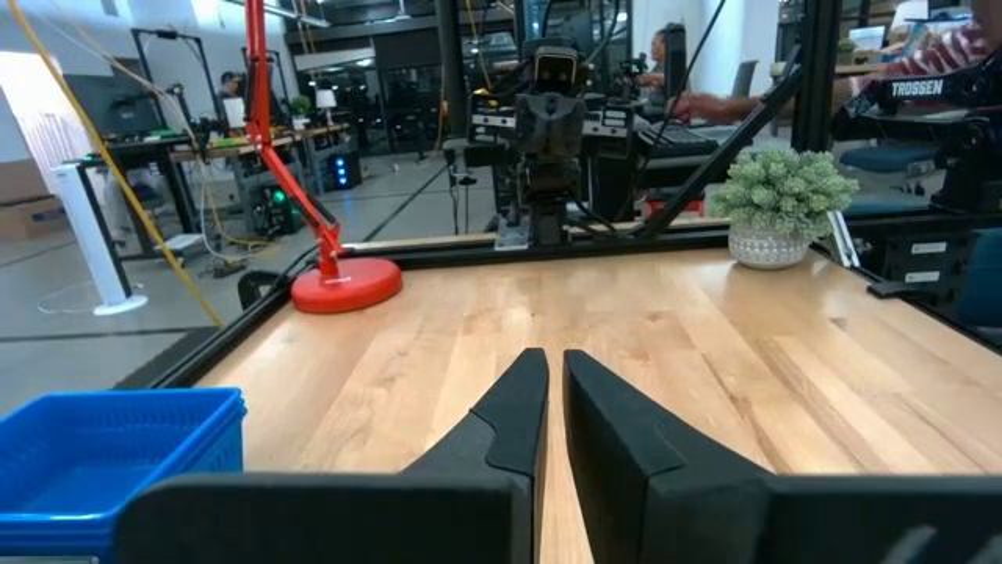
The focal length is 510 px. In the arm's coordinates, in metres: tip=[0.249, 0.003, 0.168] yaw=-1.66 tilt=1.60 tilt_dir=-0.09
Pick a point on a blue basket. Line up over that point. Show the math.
Blue basket: pixel (96, 444)
Where the gripper would land: below the image
Gap right in the image ≈ -0.312 m
Gap up in the image ≈ 0.199 m
Image right, in the arm's axes = (cos(yaw), sin(yaw)) = (cos(-1.66), sin(-1.66)) = (-0.089, -0.996)
Image up, in the arm's axes = (-sin(yaw), cos(yaw)) = (0.996, -0.089)
Move = gap right × image right + gap up × image up = -0.312 × (-0.089, -0.996) + 0.199 × (0.996, -0.089) = (0.226, 0.293) m
New position = tip + move = (0.249, 0.003) + (0.226, 0.293) = (0.475, 0.296) m
Distance to move = √(0.226² + 0.293²) = 0.370 m
Already lined up (within 0.02 m)? 0.370 ≥ 0.02, so no
